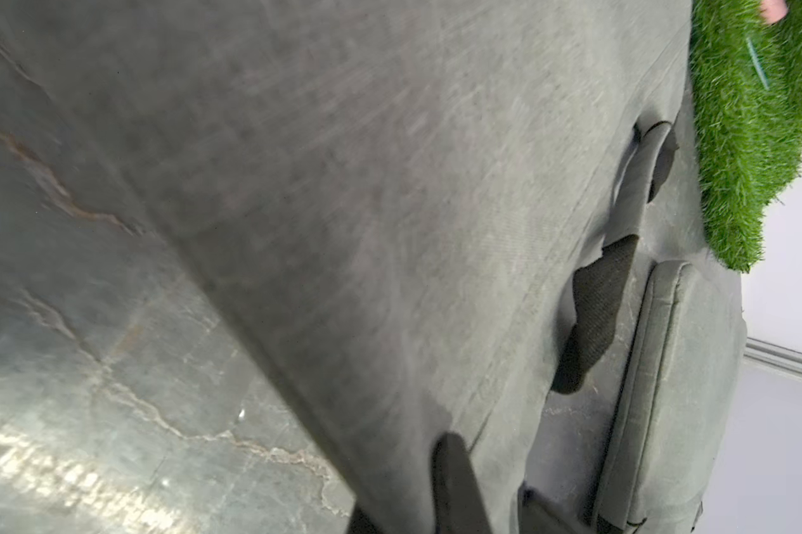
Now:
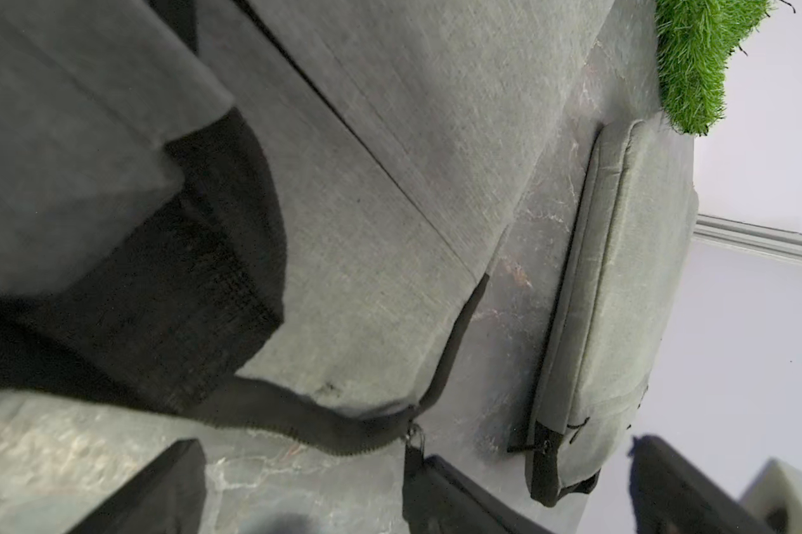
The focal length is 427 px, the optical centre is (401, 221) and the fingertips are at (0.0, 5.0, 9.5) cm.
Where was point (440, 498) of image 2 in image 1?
[538, 526]
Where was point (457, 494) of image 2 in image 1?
[554, 524]
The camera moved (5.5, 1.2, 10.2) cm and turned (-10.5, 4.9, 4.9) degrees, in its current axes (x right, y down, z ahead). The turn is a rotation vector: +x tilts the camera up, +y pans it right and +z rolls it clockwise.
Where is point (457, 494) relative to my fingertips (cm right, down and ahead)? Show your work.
Match in image 1: (554, 524)
Lens distortion: small
Without the rotation = (554, 524) rotated by (10.5, -4.9, -4.9) degrees = (520, 402)
Shift in y = 402 − 494 = -92 px
Pixels from centre = 402 − 221 = 181 px
Depth = (focal length × move down − pixels from centre × move ahead) ÷ shift = (427 × 1.2 − 181 × 10.2) ÷ (-92) = (512.4 − 1846.2) ÷ (-92) = -1333.8 ÷ (-92) = 14.5 cm
Right of the camera ≈ 1.9 cm
Down from the camera ≈ 8.7 cm
From the fingertips = (right, down, depth) − fingertips = (1.9, 8.7, 14.5) − (0.0, 5.0, 9.5) = (1.9, 3.7, 5.0) cm
If I closed now, would that point be between the fingertips? no
